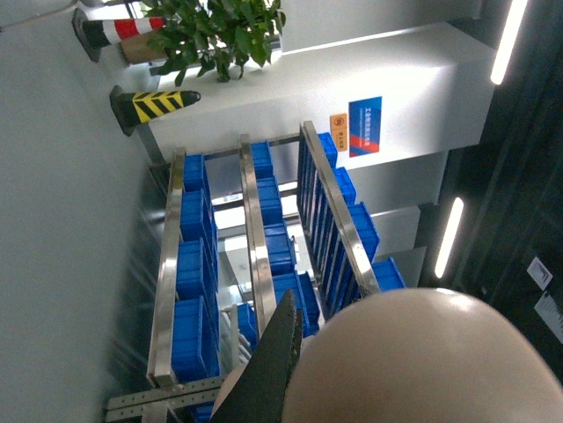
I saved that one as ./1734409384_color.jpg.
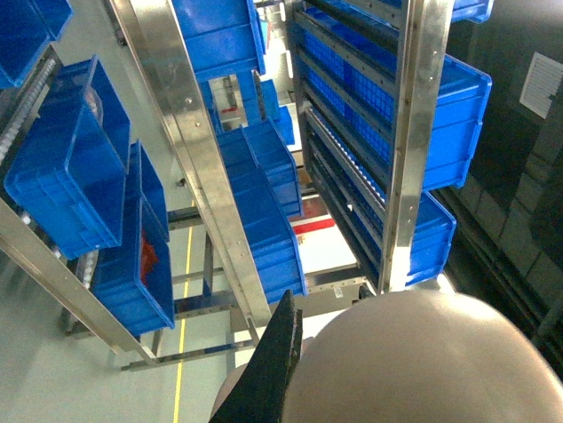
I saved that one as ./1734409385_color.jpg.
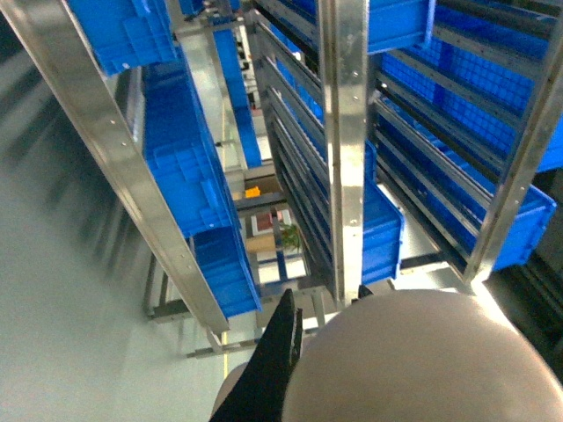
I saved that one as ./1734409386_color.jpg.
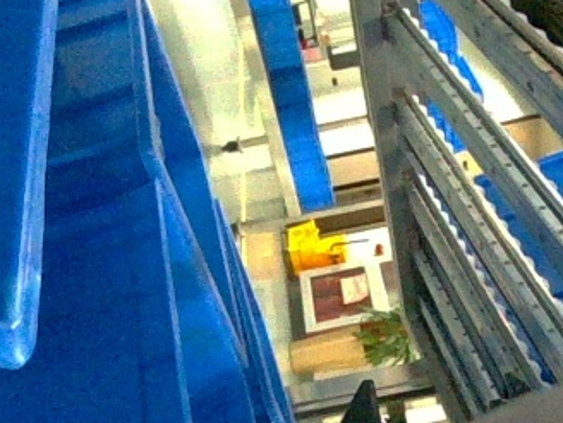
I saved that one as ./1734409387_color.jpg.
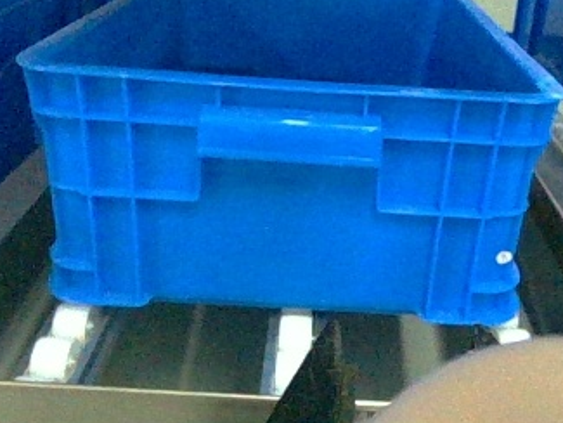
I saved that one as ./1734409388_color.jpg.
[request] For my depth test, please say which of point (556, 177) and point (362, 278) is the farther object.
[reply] point (556, 177)
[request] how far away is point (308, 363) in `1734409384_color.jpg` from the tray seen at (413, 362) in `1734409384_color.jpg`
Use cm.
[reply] 2.2
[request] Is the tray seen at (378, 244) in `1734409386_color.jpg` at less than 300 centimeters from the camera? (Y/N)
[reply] Y
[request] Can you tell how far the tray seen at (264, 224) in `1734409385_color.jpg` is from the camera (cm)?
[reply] 124.6
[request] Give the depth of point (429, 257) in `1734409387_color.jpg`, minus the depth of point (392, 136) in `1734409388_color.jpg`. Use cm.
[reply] 90.2
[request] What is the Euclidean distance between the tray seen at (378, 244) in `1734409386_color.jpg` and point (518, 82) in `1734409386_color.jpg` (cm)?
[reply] 64.2
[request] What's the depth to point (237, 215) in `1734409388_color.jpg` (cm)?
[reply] 43.5
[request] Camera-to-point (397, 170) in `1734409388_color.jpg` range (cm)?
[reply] 40.9
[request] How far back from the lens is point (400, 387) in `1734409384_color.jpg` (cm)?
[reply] 6.5
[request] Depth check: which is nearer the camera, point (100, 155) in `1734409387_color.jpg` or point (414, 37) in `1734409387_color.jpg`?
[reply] point (100, 155) in `1734409387_color.jpg`
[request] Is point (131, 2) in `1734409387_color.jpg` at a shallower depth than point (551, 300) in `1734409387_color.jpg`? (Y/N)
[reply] N
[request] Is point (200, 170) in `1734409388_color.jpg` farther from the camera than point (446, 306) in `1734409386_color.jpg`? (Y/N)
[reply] Y
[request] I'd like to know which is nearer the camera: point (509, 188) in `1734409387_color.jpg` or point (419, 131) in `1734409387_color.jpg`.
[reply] point (509, 188) in `1734409387_color.jpg`
